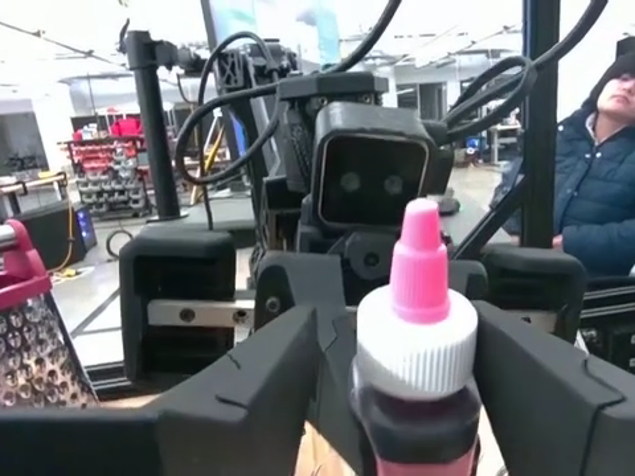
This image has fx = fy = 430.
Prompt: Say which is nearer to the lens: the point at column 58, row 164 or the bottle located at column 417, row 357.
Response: Of the point at column 58, row 164 and the bottle located at column 417, row 357, the camera is closer to the bottle located at column 417, row 357.

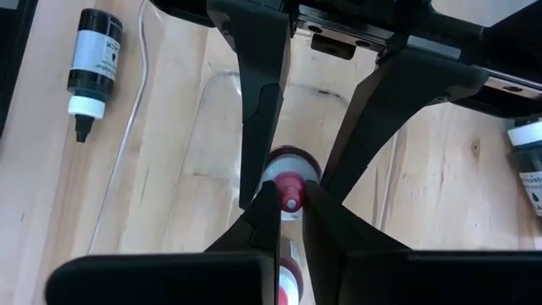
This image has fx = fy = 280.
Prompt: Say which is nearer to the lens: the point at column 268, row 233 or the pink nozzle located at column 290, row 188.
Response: Of the point at column 268, row 233 and the pink nozzle located at column 290, row 188, the camera is closer to the point at column 268, row 233.

